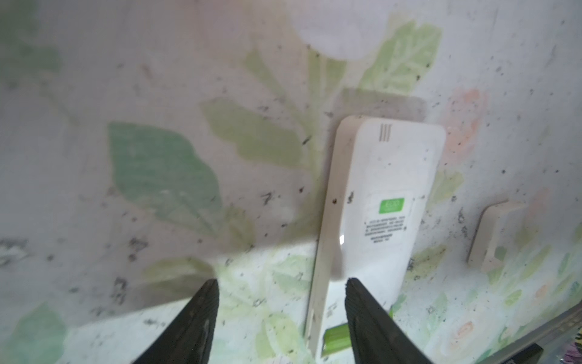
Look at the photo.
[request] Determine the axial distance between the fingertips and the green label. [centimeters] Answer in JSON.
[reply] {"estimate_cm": 2.0}
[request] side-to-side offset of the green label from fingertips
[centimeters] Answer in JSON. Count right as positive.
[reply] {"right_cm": 5.4}
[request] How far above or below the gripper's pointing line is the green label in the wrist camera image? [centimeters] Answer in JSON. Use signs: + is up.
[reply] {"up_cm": 3.1}
